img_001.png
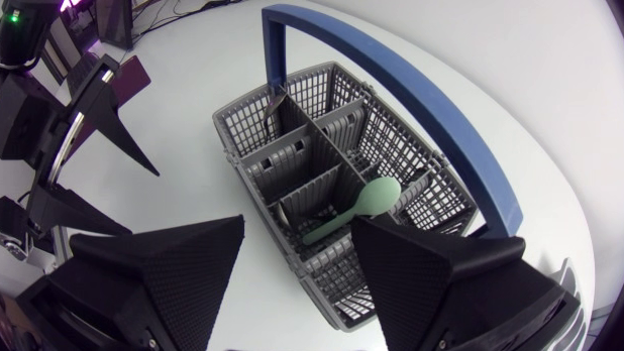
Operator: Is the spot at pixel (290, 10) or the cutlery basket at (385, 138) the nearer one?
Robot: spot at pixel (290, 10)
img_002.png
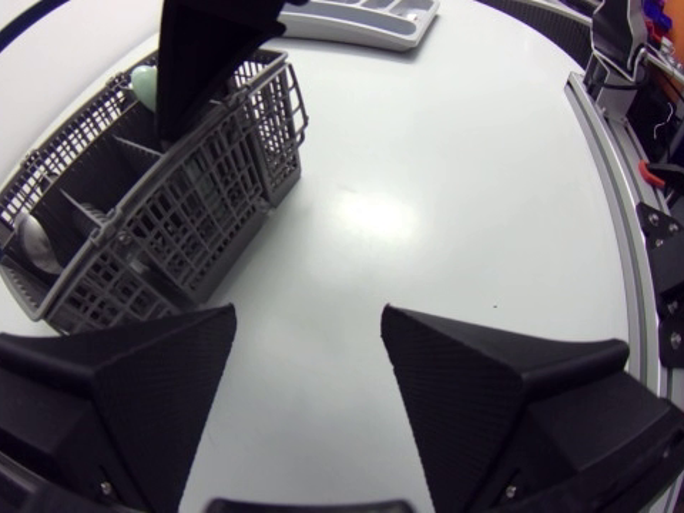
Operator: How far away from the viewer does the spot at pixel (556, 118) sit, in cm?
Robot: 33.5
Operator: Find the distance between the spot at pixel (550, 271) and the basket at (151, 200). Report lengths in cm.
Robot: 28.8
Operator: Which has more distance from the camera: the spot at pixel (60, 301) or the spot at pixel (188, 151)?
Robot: spot at pixel (188, 151)
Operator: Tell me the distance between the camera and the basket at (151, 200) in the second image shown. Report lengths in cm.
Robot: 13.8
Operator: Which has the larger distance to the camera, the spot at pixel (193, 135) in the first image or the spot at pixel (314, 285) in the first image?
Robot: spot at pixel (193, 135) in the first image
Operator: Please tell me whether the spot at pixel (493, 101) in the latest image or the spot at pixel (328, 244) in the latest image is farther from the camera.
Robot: spot at pixel (493, 101) in the latest image
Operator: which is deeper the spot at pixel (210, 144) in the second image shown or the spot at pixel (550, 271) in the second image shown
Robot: spot at pixel (550, 271) in the second image shown
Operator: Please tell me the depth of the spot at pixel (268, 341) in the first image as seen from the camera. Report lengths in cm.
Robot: 20.8
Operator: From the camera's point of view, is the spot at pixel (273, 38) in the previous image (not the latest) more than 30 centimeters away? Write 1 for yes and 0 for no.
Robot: 0
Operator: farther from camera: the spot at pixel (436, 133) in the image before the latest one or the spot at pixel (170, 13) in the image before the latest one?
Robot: spot at pixel (170, 13) in the image before the latest one
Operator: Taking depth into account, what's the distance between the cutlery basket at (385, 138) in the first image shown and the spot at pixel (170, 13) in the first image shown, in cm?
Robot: 98.8
